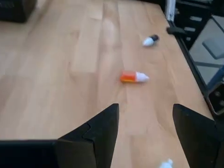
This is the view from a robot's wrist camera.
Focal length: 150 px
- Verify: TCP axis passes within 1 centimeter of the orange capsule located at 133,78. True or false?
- false
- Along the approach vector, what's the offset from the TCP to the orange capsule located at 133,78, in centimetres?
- 15.6 centimeters
